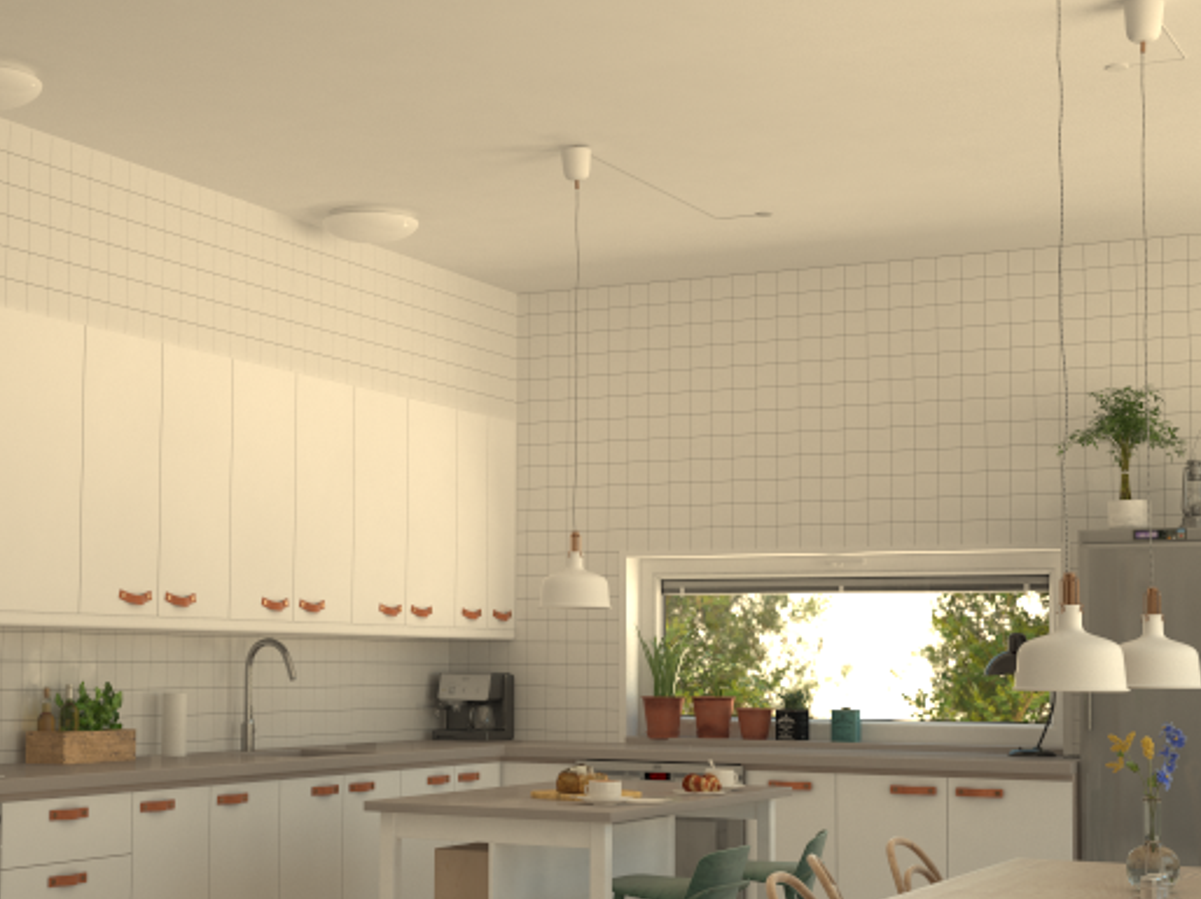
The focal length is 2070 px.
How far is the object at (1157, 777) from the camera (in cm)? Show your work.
Endpoints: (1166, 724), (1156, 898)
Real size ≈ 40.7 cm
Apparent size = √((1166 − 1156)² + (898 − 724)²) = 174 px
Depth = focal length × real size / apparent size = 2070 × 40.7 / 174 = 484.2 cm
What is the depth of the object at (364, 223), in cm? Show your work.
Endpoints: (322, 219), (417, 229)
Real size ≈ 35.0 cm
Apparent size = √((417 − 322)² + (229 − 219)²) = 96 px
Depth = focal length × real size / apparent size = 2070 × 35.0 / 96 = 754.7 cm
